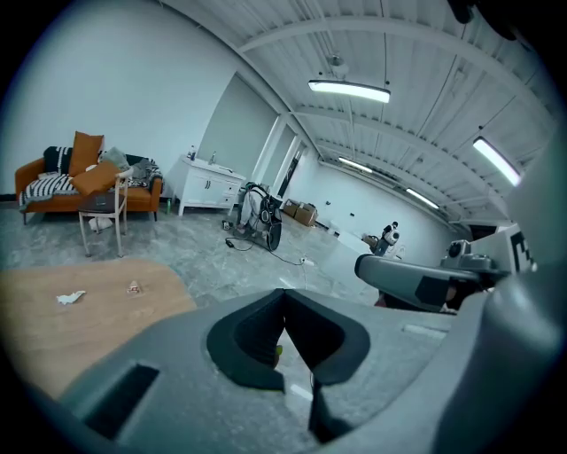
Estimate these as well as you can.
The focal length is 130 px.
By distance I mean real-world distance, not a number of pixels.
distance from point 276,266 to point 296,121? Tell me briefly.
About 3.83 m apart.
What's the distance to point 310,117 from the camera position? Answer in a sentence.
I'd estimate 3.01 m.
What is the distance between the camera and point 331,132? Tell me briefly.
Estimated at 3.33 m.
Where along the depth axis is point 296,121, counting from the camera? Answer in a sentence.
It's 3.28 m away.
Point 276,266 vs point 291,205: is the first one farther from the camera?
no
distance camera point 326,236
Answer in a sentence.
I'd estimate 4.34 m.
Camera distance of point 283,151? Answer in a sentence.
It's roughly 3.75 m from the lens.
